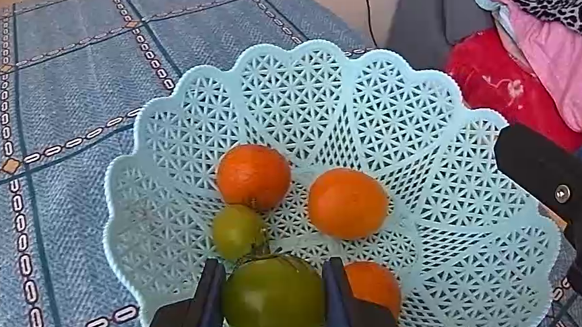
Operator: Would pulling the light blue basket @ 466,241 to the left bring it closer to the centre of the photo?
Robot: Yes.
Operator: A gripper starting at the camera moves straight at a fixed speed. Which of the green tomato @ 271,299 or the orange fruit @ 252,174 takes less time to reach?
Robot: The green tomato.
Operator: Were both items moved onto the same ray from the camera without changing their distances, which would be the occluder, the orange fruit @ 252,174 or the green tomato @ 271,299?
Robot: The green tomato.
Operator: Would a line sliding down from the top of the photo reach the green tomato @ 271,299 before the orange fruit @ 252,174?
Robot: No.
